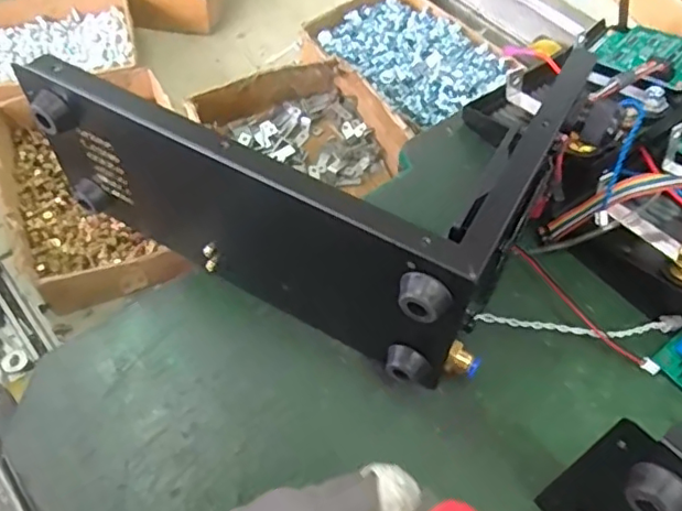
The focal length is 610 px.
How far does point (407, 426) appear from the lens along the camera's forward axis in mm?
357

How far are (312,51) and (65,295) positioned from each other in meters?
0.334

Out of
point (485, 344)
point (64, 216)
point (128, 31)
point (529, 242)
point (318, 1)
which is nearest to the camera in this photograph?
point (485, 344)

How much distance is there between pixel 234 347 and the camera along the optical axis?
1.272 feet

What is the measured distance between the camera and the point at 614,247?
42.9cm

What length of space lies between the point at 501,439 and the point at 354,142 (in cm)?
32.3

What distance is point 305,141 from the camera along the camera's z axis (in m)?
0.597

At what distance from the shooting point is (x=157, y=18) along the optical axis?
0.675 meters

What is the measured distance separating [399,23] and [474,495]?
1.625ft

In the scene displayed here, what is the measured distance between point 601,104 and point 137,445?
0.327m

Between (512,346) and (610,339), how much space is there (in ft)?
0.203

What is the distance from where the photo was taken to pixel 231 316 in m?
0.399

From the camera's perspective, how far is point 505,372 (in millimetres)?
384

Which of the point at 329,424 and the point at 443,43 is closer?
the point at 329,424

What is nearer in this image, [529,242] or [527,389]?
[527,389]

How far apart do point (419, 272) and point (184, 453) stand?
6.83 inches

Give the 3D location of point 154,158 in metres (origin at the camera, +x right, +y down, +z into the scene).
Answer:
(-0.157, -0.082, 0.519)

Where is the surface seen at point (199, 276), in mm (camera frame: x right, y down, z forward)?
(-93, 14, 407)

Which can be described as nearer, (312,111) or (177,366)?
(177,366)

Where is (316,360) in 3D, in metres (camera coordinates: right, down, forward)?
(-0.015, 0.066, 0.383)

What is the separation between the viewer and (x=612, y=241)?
1.405 feet

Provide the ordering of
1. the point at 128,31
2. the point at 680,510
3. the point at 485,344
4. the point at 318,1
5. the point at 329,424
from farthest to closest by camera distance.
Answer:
the point at 318,1 → the point at 128,31 → the point at 485,344 → the point at 329,424 → the point at 680,510

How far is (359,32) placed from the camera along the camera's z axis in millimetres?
647
